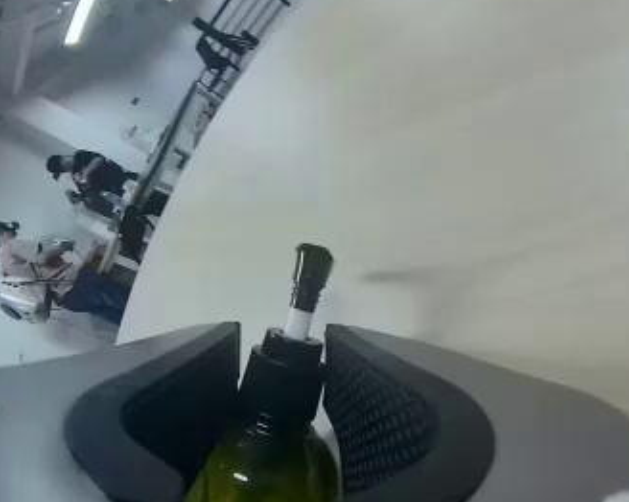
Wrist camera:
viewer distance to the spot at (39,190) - 191 cm
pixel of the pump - (305,280)
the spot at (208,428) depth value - 10 cm
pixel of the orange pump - Not found
